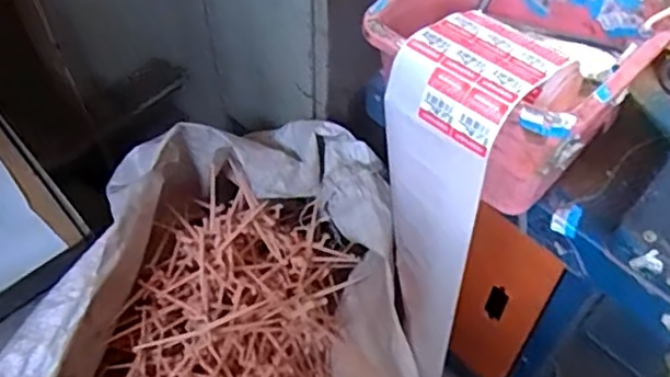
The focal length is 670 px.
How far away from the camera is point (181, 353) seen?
2.804 feet

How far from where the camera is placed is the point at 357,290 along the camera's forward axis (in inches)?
34.70

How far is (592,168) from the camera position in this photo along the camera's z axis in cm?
56.8

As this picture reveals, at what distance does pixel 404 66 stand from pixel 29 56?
559 mm

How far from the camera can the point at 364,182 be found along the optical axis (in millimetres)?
778

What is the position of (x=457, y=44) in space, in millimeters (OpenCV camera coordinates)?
(85, -101, 469)

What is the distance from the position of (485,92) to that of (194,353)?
0.568 metres

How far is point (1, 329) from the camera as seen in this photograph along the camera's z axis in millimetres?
796

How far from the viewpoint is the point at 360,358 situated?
88.8cm

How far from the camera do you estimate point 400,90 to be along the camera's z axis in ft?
1.570

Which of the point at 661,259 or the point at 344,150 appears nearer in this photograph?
the point at 661,259

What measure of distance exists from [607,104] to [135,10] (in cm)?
60.3

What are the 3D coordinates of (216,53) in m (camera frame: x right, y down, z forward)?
(-0.164, -0.186, 0.905)

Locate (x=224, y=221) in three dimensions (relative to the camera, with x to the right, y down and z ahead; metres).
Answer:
(-0.142, 0.042, 0.866)

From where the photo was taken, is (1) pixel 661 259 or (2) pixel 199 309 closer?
(1) pixel 661 259

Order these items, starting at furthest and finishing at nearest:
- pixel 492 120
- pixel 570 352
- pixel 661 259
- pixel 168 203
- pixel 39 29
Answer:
pixel 570 352 > pixel 168 203 > pixel 39 29 > pixel 661 259 > pixel 492 120

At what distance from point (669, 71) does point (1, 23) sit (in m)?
0.761

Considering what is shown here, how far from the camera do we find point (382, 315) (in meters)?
0.802

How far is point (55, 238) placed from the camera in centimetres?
82.2

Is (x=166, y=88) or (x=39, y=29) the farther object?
(x=166, y=88)

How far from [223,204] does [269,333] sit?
174 millimetres

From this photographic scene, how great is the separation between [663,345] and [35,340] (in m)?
0.739

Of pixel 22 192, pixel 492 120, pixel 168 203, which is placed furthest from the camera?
pixel 168 203
